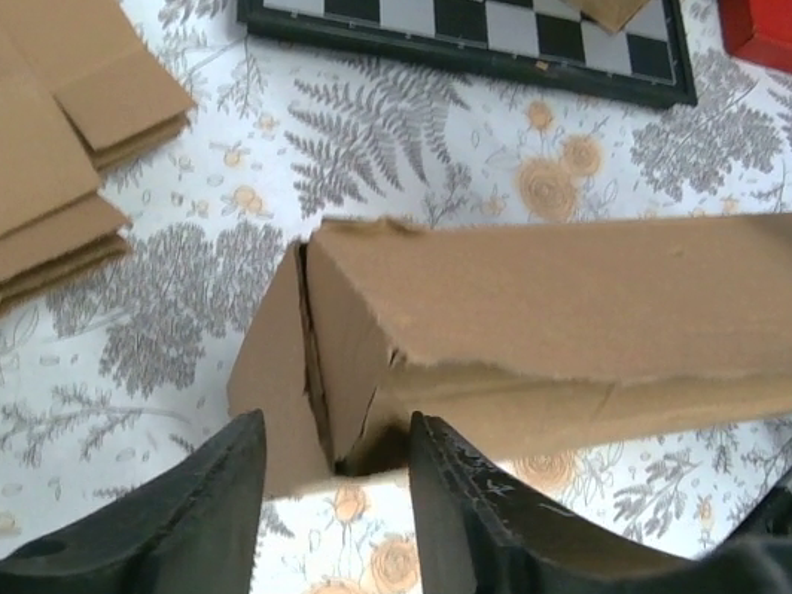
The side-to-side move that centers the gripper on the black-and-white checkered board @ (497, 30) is 0.100 metres right.
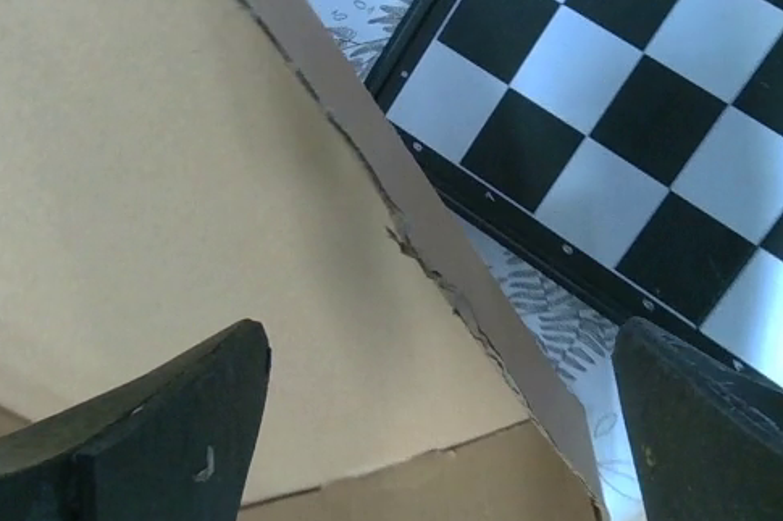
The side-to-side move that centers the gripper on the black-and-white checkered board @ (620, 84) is 0.065 metres right.
